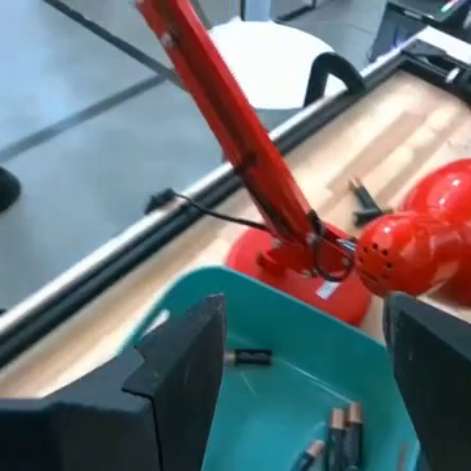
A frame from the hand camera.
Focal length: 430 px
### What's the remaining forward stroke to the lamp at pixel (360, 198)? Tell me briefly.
Estimated 40.7 centimeters.

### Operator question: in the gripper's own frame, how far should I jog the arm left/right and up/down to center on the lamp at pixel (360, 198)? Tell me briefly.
Shift 9.5 centimeters to the right and 7.4 centimeters down.

